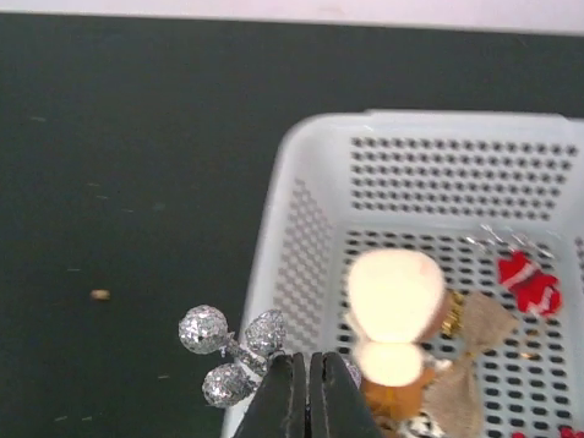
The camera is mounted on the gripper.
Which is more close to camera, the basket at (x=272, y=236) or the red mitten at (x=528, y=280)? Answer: basket
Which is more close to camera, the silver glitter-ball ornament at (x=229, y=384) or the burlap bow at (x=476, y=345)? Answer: silver glitter-ball ornament
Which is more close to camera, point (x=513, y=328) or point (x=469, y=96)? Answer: point (x=513, y=328)
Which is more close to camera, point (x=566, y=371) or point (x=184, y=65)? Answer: point (x=566, y=371)
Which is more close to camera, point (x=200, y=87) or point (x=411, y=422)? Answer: point (x=411, y=422)
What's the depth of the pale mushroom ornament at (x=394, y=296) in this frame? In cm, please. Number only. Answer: 36.2
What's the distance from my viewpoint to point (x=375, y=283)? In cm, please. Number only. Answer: 37.2
